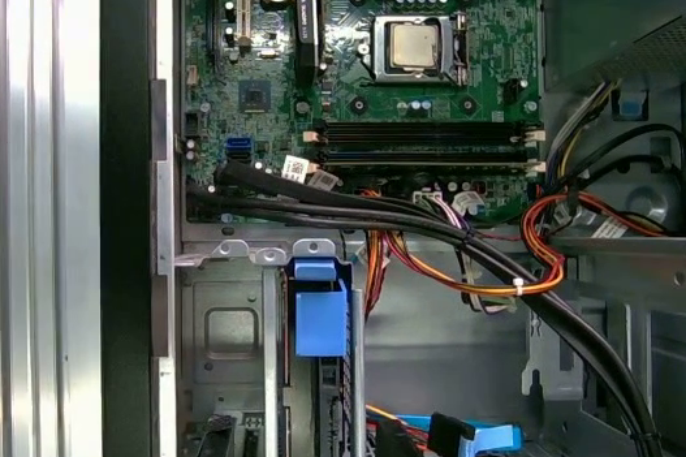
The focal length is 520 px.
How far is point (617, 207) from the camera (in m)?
0.361
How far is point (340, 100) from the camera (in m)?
0.353
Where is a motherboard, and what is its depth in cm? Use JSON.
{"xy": [361, 56], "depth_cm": 35.3}
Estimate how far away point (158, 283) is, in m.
0.198
